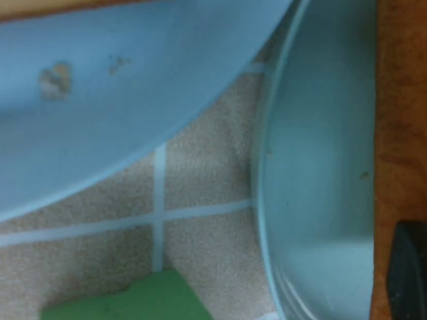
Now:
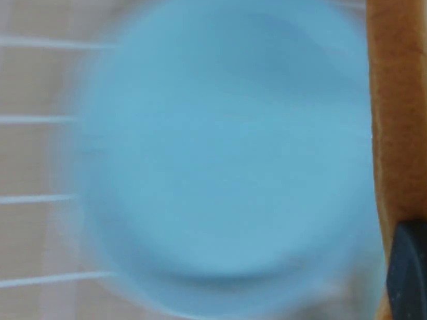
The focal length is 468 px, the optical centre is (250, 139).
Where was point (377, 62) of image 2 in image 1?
moved
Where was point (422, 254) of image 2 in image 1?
on the gripper
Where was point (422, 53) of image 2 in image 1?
moved
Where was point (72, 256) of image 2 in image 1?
out of view
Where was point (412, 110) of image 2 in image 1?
moved
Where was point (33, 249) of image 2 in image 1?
out of view
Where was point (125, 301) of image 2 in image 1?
out of view
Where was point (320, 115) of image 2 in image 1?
out of view
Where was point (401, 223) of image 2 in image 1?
on the gripper
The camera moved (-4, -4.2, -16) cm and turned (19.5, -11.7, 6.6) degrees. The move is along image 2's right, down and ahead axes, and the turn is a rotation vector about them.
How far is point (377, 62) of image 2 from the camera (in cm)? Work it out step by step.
Same point in image 1: it moved, so can't triangulate
Depth ≈ 11.1 cm
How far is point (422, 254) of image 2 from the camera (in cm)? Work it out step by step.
Same point in image 1: it moves with the camera, so can't triangulate
Depth ≈ 9.3 cm
